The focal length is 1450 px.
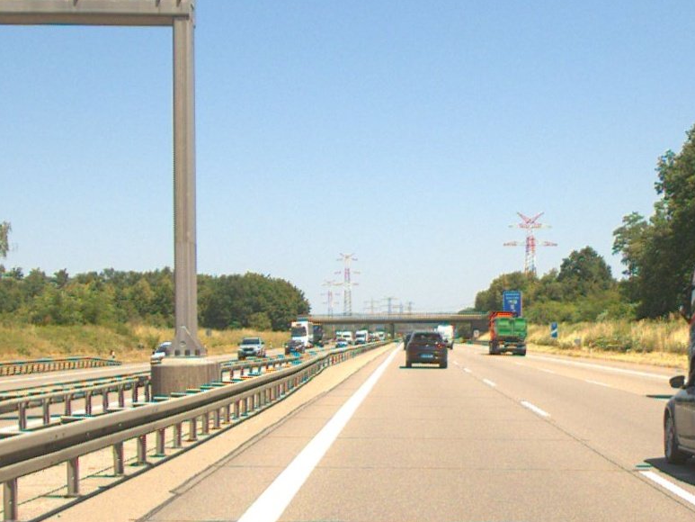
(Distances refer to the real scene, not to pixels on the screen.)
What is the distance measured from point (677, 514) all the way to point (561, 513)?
40.7 inches

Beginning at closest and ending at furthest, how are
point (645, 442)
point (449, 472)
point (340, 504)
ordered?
1. point (340, 504)
2. point (449, 472)
3. point (645, 442)

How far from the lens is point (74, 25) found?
2812 cm

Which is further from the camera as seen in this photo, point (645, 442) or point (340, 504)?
point (645, 442)

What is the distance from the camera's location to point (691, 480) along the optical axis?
50.8 feet

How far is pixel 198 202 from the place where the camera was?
1095 inches

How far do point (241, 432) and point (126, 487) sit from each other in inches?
327

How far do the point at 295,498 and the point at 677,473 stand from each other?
4950mm

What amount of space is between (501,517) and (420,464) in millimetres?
4852

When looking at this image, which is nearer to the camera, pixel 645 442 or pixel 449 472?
pixel 449 472

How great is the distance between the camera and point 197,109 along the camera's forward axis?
28.1 metres

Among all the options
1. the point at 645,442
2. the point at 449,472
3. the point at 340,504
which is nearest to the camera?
the point at 340,504

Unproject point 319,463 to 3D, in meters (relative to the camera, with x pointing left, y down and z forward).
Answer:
(0.33, 2.30, 17.33)

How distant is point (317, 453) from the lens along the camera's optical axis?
1888 centimetres

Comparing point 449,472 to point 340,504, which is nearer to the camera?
point 340,504

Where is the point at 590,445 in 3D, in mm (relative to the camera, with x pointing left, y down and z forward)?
(-3398, 2471, 20097)

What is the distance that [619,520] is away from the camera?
12.0 meters

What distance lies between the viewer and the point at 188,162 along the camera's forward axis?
89.3 ft

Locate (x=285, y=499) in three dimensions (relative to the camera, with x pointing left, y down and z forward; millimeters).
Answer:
(576, 2123, 13610)

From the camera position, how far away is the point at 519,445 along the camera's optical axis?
790 inches

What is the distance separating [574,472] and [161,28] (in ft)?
48.9

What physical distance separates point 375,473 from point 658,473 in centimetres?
320

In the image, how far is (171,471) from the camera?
16.3 meters
